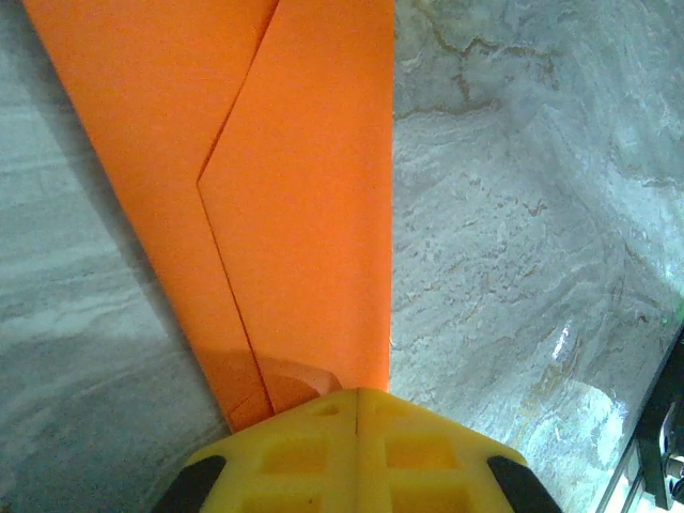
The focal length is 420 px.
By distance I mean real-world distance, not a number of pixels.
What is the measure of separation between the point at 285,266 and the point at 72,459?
0.145 feet

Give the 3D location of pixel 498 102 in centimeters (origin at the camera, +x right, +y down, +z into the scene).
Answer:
(4.6, -4.7, 12.6)

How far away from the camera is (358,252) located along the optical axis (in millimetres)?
89

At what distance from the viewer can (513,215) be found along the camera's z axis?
0.441ft

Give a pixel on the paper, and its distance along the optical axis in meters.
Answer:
(290, 192), 0.078 meters

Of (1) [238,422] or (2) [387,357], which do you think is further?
(2) [387,357]

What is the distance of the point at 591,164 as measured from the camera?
17.0cm

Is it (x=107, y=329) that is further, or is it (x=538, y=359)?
(x=538, y=359)

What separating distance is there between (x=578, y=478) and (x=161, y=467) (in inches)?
7.30

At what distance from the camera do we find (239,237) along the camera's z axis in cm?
7.2

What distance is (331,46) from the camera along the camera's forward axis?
8.1 centimetres

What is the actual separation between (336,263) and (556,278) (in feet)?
0.35

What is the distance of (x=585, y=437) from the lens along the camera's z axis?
0.18 m

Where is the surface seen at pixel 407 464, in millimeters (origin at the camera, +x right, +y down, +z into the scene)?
(11, 36, 72)

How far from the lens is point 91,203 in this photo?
2.42 inches

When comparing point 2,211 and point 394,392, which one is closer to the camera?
point 2,211

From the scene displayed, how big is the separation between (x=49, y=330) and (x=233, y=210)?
0.03 meters

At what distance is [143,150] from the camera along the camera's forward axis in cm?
6.2
